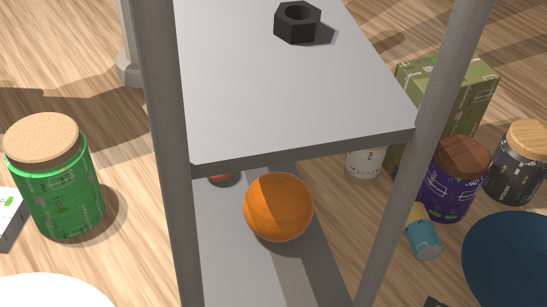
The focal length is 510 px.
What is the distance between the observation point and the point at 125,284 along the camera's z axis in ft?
1.784

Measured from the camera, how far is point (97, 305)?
0.504m

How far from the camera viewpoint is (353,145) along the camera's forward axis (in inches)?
12.55

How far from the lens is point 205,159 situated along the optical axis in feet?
0.969

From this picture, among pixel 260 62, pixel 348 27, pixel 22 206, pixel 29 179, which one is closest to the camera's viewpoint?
pixel 260 62

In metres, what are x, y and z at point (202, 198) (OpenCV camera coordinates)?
(-0.085, 0.054, 0.614)

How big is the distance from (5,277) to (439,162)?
0.474m

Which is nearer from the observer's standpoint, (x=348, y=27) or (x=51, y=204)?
(x=348, y=27)

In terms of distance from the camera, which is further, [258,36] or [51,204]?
[51,204]

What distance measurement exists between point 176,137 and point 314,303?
325mm

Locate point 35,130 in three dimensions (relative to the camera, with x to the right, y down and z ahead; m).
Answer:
(-0.240, -0.023, 0.513)

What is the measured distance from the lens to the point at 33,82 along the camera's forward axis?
2.513 ft

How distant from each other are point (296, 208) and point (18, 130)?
0.292m

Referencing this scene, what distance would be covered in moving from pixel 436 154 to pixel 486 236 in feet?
0.385

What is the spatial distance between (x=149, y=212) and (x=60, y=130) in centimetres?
15.0

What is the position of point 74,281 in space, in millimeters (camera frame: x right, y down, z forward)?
(-203, 130, 517)

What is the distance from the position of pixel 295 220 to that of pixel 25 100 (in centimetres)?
45.9

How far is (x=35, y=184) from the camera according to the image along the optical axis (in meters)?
0.504

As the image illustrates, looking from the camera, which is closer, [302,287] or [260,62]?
[260,62]

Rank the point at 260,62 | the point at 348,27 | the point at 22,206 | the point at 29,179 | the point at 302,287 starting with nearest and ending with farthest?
the point at 260,62 < the point at 348,27 < the point at 29,179 < the point at 302,287 < the point at 22,206

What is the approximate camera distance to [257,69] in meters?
0.357

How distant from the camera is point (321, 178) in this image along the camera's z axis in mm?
661

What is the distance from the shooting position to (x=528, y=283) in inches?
22.18
